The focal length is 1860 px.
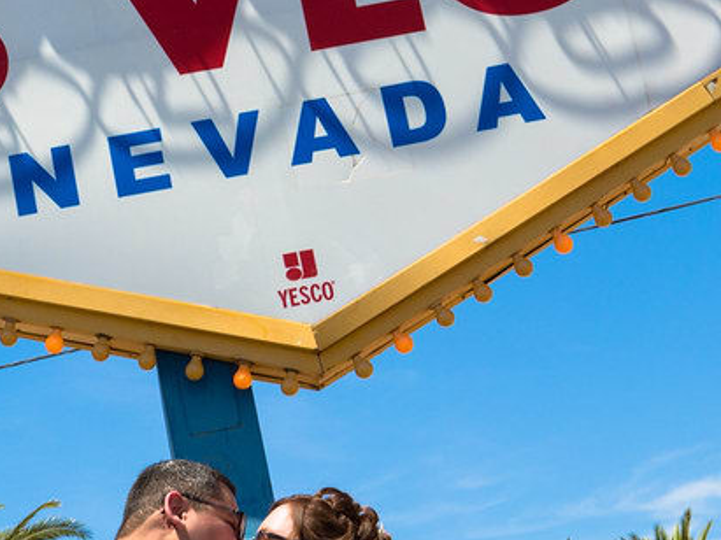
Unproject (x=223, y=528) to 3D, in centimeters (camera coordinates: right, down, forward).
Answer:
(-38, 72, 518)

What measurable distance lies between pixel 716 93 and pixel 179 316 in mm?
2180

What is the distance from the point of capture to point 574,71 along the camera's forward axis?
721cm

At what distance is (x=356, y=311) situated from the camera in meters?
6.84

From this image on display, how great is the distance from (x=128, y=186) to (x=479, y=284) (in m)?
1.37

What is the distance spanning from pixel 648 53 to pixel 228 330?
1943mm

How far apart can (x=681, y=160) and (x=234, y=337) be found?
1864mm

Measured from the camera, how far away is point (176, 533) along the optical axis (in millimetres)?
5115

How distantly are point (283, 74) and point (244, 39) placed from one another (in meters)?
0.21

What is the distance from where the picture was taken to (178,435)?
22.7 feet

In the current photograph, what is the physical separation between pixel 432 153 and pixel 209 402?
1.26 metres

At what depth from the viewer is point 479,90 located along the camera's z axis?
23.6 feet

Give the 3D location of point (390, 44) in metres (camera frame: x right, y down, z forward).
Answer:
(0.11, -0.87, 7.24)

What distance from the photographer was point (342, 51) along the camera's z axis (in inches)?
284

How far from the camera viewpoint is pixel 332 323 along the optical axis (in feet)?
22.3

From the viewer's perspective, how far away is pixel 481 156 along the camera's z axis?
23.3 feet

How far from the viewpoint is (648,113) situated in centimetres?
716

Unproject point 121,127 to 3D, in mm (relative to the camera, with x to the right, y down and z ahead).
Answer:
(-913, -550, 7084)
